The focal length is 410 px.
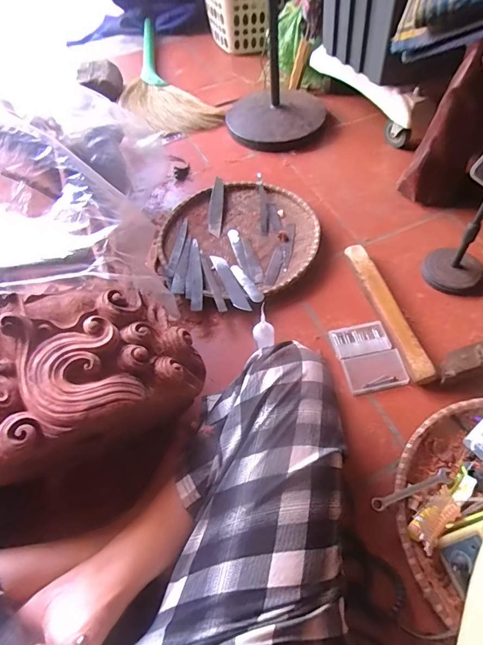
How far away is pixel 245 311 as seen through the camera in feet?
2.447

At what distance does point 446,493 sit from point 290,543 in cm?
26.5

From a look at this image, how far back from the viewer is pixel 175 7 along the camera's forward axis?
4.708 feet

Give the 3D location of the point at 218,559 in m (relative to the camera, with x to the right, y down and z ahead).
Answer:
(-0.024, 0.250, 0.428)

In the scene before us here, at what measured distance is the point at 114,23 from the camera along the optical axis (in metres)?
1.484

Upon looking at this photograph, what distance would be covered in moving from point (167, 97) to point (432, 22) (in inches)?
34.75

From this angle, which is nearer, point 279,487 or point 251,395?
point 279,487

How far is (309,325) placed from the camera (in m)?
0.746

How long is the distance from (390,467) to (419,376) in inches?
6.11

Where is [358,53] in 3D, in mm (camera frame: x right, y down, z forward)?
(265, -609, 917)

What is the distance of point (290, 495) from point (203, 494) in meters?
0.106

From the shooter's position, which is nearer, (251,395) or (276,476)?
(276,476)

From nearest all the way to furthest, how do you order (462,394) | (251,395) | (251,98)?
(251,395)
(462,394)
(251,98)

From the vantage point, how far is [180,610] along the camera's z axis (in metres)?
0.421

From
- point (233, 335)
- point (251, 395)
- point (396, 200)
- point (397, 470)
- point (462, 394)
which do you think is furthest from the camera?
point (396, 200)

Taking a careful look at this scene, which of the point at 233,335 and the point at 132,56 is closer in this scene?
the point at 233,335

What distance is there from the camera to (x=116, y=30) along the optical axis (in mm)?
1488

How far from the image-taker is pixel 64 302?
1.730ft

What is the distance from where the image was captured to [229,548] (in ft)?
1.406

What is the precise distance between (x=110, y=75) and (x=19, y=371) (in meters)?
1.051

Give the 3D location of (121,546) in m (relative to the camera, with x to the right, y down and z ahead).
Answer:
(-0.139, 0.260, 0.471)

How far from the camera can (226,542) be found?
1.420 ft

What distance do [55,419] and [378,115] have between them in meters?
1.079
